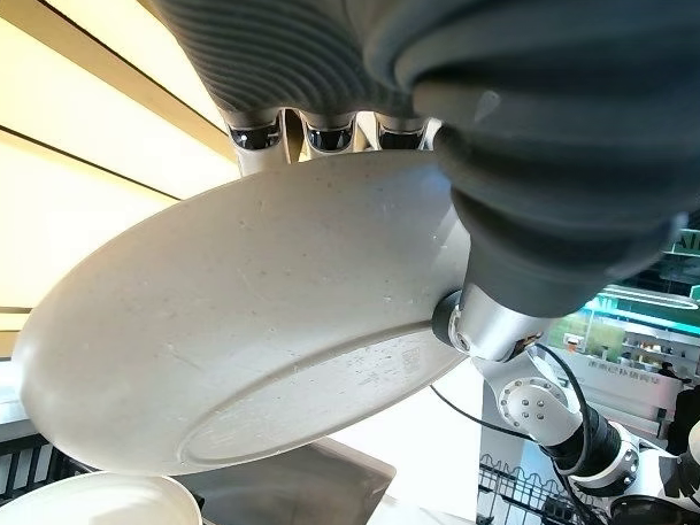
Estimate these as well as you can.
Q: between the spot at (69, 410) and the spot at (346, 64) which is further from camera
A: The spot at (69, 410).
Q: What's the range from the camera to the spot at (227, 55)? Roughly is fine.
A: 7 centimeters.
Q: How far is the spot at (584, 514) from where the picture was taken? Roughly is fine.
A: 38 centimeters.
Q: the depth at the spot at (33, 324)? Roughly is fine.
A: 9 centimeters.
Q: Is the spot at (469, 207) located more distant from the camera compared to the spot at (266, 430)?
A: No.
Q: Distance between the spot at (266, 430) and the spot at (33, 324) please
Roughly is fine.
A: 12 centimeters.
Q: How far from the spot at (69, 410) is the spot at (584, 514)? Roughly is fine.
A: 50 centimeters.
